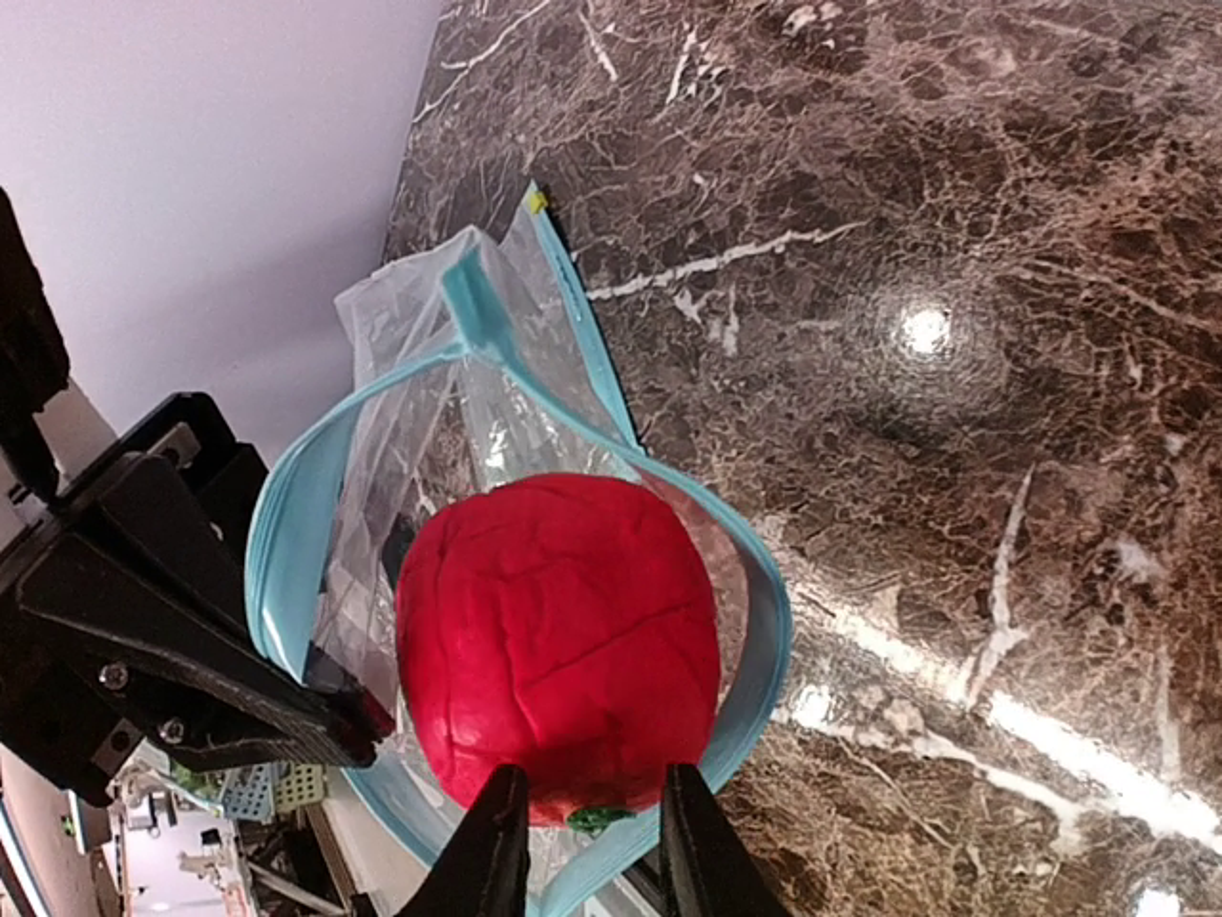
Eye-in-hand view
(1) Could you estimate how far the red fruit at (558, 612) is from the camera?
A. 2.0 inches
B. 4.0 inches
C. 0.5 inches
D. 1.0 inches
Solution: B.
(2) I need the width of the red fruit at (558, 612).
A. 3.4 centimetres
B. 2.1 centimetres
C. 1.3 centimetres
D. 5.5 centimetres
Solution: D.
